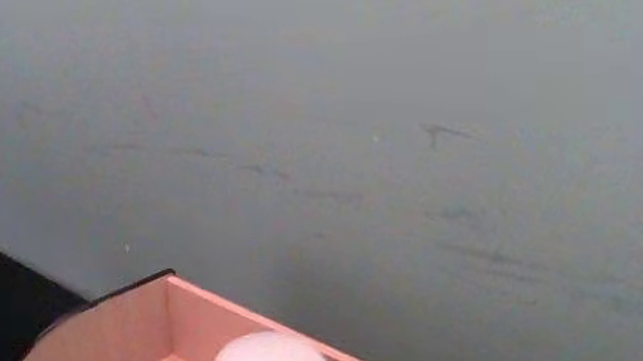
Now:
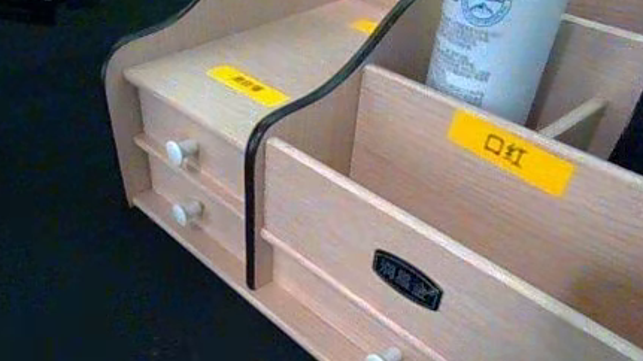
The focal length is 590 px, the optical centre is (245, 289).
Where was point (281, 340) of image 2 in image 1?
out of view
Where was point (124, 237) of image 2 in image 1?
out of view
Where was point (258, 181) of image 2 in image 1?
out of view
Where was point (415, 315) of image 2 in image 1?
out of view
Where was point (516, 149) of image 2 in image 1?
out of view
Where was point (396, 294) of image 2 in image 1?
out of view
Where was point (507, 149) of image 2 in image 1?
out of view
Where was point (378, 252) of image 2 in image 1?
out of view
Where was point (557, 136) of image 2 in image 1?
out of view
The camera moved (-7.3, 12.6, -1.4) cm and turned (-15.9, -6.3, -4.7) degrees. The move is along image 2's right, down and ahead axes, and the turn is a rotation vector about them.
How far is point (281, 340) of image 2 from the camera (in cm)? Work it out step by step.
Same point in image 1: out of view, so can't triangulate
Depth: about 28.1 cm
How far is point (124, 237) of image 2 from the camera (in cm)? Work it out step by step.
Same point in image 1: out of view, so can't triangulate
Depth: about 33.9 cm
